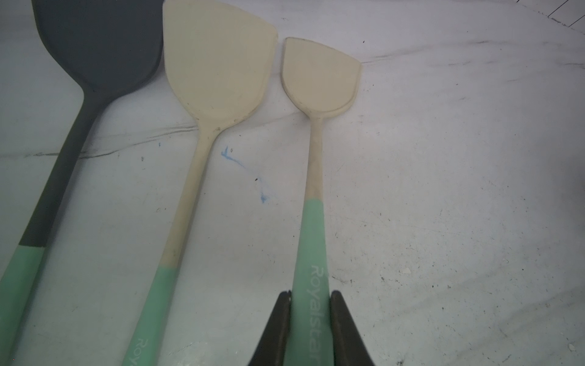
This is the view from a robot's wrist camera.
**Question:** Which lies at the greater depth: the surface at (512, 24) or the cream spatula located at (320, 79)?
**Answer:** surface at (512, 24)

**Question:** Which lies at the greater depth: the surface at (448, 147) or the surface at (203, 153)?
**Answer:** surface at (448, 147)

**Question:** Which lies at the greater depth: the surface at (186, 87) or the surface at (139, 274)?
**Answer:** surface at (186, 87)

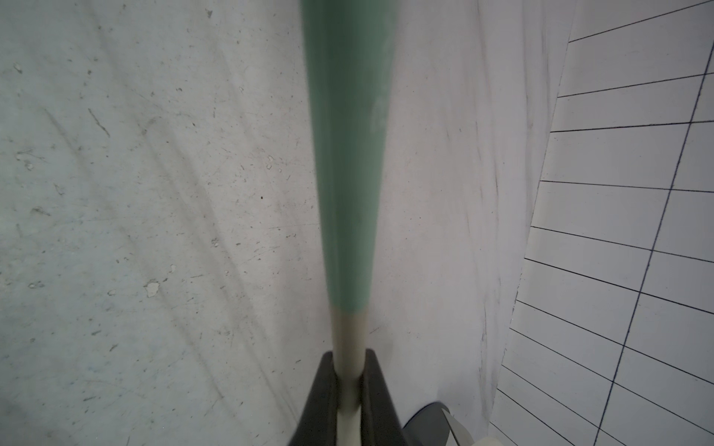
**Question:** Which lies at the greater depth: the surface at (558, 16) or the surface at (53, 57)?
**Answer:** surface at (558, 16)

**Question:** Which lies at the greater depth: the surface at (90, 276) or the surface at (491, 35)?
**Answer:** surface at (491, 35)

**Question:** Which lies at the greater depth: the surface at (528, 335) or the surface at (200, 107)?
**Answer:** surface at (528, 335)

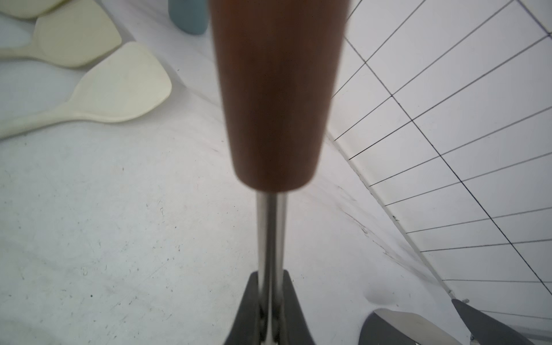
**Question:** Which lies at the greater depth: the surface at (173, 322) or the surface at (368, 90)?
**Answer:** surface at (368, 90)

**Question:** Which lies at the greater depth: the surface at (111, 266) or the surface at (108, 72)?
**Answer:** surface at (108, 72)

